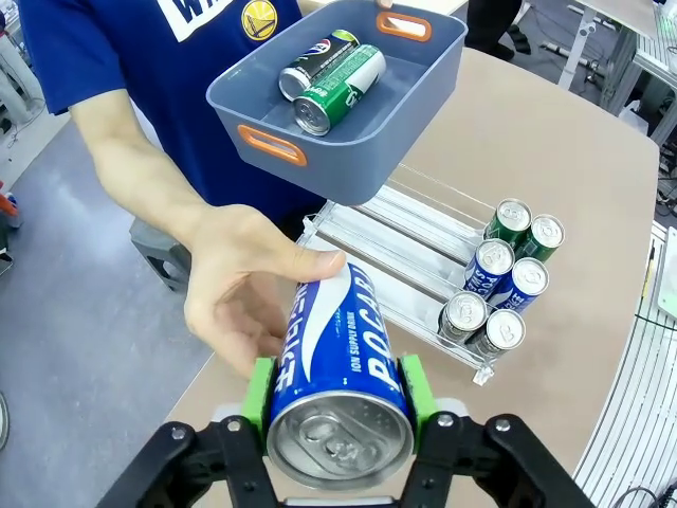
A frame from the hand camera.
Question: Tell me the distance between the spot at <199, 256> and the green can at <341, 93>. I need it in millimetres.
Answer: Close to 245 millimetres.

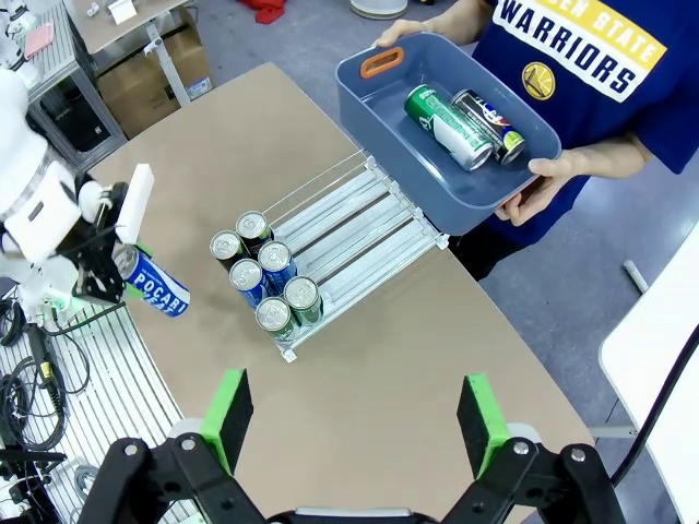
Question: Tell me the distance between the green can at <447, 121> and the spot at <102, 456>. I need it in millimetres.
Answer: Close to 989 millimetres.

